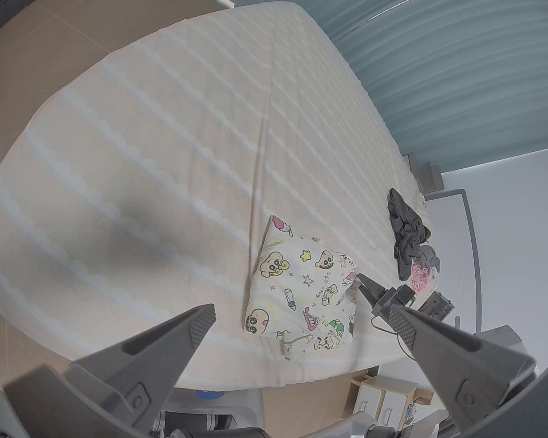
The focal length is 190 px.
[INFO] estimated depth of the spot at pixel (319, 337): 34.6 centimetres
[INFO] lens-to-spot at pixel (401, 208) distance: 76.8 centimetres
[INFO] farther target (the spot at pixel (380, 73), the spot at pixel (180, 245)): the spot at pixel (380, 73)
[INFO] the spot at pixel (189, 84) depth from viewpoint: 28.0 centimetres
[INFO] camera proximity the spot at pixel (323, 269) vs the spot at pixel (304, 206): the spot at pixel (323, 269)
